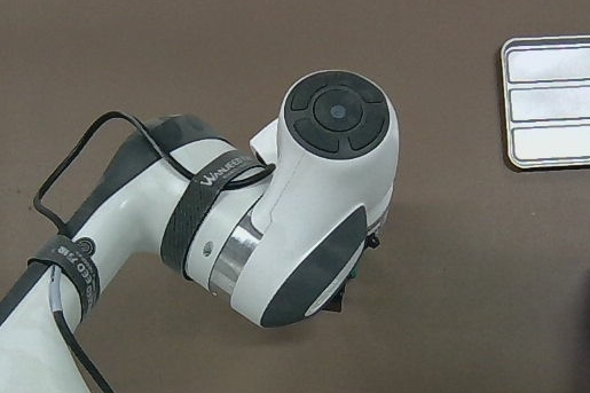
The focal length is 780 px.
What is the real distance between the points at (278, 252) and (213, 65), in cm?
43.1
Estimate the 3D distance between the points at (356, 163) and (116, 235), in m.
0.17
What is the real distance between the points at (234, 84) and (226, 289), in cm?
40.8
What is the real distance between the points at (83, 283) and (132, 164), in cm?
9.1
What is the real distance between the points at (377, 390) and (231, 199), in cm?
38.3
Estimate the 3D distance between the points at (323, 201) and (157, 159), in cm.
11.8
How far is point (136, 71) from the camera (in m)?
0.88
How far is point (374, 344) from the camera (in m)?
0.85
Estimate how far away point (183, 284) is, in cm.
85.0
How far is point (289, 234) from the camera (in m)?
0.52
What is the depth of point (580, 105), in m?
0.88
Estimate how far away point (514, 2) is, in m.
0.88
